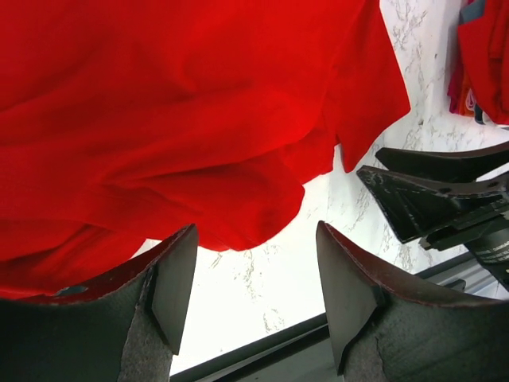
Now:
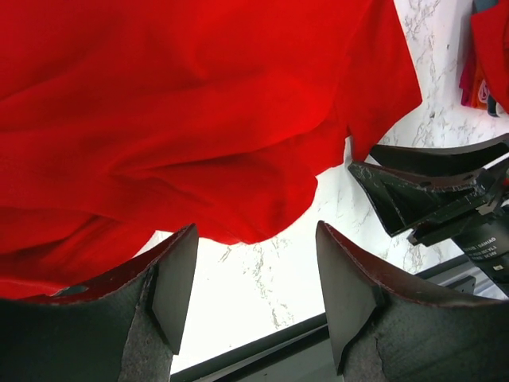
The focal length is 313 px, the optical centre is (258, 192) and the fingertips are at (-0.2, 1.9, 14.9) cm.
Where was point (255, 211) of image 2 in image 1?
[243, 220]
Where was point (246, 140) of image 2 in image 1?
[233, 151]
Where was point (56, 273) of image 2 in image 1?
[48, 281]
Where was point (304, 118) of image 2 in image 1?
[290, 130]
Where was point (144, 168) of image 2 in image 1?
[134, 178]
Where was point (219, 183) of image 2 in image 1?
[207, 193]
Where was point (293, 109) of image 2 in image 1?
[279, 121]
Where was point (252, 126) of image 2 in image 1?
[239, 138]
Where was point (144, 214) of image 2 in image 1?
[135, 223]
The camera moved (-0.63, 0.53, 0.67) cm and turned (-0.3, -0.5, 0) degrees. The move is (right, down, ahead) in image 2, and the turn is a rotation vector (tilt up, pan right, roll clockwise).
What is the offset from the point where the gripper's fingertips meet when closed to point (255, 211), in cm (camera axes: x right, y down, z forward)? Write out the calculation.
Match in image 1: (243, 220)
Lens distortion: small
With the camera's turn undone = (243, 220) rotated by (0.3, 0.5, 0) degrees = (246, 218)
Parallax in x = 246 − 255 = -9 px, too small to triangulate
Estimated depth ≈ 20.3 cm
Right of the camera = (x − centre x) × depth ÷ focal length = (255 − 258) × 20.3 ÷ 313 = -0.2 cm
Down from the camera = (y − centre y) × depth ÷ focal length = (211 − 192) × 20.3 ÷ 313 = 1.2 cm
From the fingertips = (right, down, depth) − fingertips = (-0.2, 1.2, 20.3) − (-0.2, 1.9, 14.9) = (0.0, -0.7, 5.4) cm
Would closing now pinch that exact spot? no
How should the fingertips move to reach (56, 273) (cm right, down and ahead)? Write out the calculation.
Match in image 1: (48, 281)
Lens distortion: small
With the camera's turn undone = (48, 281) rotated by (0.3, 0.5, 0) degrees = (52, 279)
Parallax in y = 279 − 273 = 6 px, too small to triangulate
Estimated depth ≈ 17.9 cm
Right of the camera ≈ -11.7 cm
Down from the camera ≈ 4.7 cm
From the fingertips = (right, down, depth) − fingertips = (-11.7, 4.7, 17.9) − (-0.2, 1.9, 14.9) = (-11.5, 2.8, 3.0) cm
Would closing now pinch that exact spot? no
